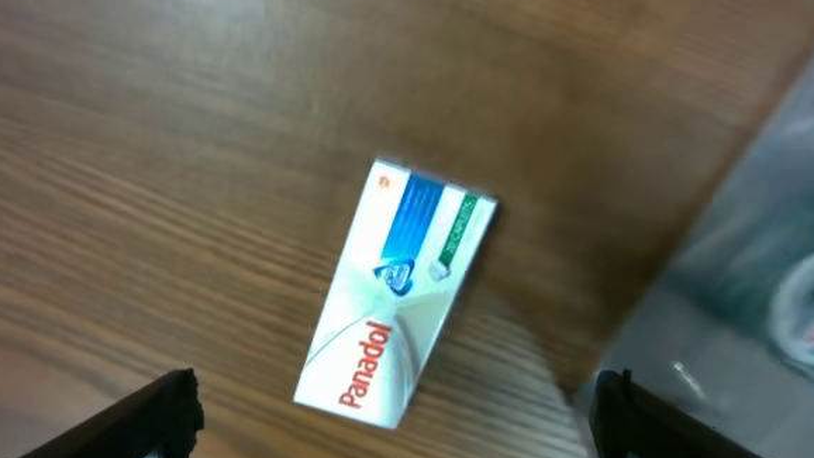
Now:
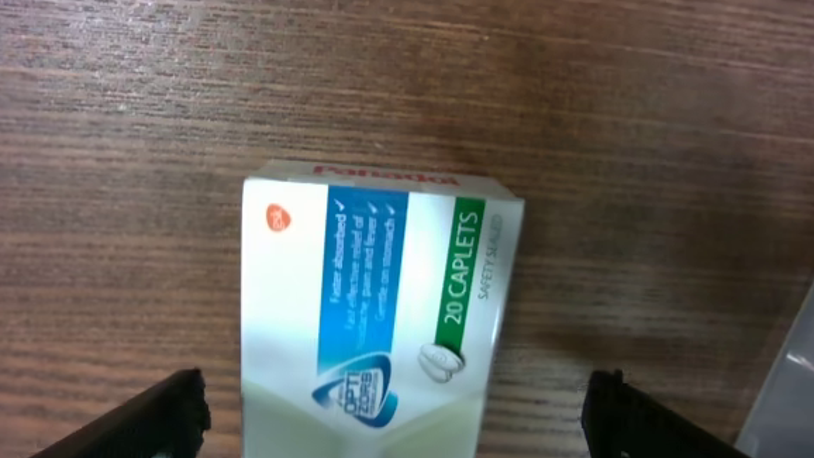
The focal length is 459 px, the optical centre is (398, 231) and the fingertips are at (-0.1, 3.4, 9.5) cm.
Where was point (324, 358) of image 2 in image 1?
[384, 253]
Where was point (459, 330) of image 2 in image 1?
[451, 257]
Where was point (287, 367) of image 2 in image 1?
[365, 254]
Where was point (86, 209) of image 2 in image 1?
[280, 154]
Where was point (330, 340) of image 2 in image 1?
[389, 245]
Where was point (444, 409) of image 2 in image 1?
[433, 295]
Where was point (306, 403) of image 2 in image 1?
[368, 274]
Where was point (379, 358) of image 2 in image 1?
[410, 260]
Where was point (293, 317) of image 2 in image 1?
[376, 230]
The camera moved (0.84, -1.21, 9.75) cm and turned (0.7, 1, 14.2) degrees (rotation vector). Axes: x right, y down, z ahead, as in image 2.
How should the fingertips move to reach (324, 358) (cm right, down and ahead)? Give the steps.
Match in image 1: (384, 253)
Lens distortion: small
Without the rotation = (384, 253) rotated by (-0.7, -1, -14.2) degrees = (383, 262)
Disparity in y = 262 - 358 = -96 px
Pixels from centre = 262 - 231 = 31 px
Depth = (focal length * move down - pixels from centre * move ahead) / disparity = (459 * (-1.21) - 31 * 9.75) / (-96) = (-555.39 - 302.25) / (-96) = -857.64 / (-96) = 8.9 cm
Right of the camera = (x - centre x) * depth / focal length = (324 - 398) * 8.9 / 459 = -1.4 cm
Down from the camera = (y - centre y) * depth / focal length = (358 - 231) * 8.9 / 459 = 2.5 cm
Offset = (right, down, depth) - fingertips = (-1.4, 2.5, 8.9) - (-0.1, 3.4, 9.5) = (-1.3, -0.9, -0.6) cm
Would the fingertips close on that exact spot? maybe
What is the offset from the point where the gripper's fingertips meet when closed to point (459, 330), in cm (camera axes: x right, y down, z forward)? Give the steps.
Match in image 1: (451, 257)
Lens distortion: small
Without the rotation = (451, 257) rotated by (-0.7, -1, -14.2) degrees = (448, 250)
Disparity in y = 250 - 330 = -80 px
Pixels from centre = 250 - 231 = 19 px
Depth = (focal length * move down - pixels from centre * move ahead) / disparity = (459 * (-1.21) - 19 * 9.75) / (-80) = (-555.39 - 185.25) / (-80) = -740.64 / (-80) = 9.3 cm
Right of the camera = (x - centre x) * depth / focal length = (459 - 398) * 9.3 / 459 = 1.2 cm
Down from the camera = (y - centre y) * depth / focal length = (330 - 231) * 9.3 / 459 = 2.0 cm
Offset = (right, down, depth) - fingertips = (1.2, 2.0, 9.3) - (-0.1, 3.4, 9.5) = (1.3, -1.4, -0.2) cm
Would the fingertips close on that exact spot? maybe
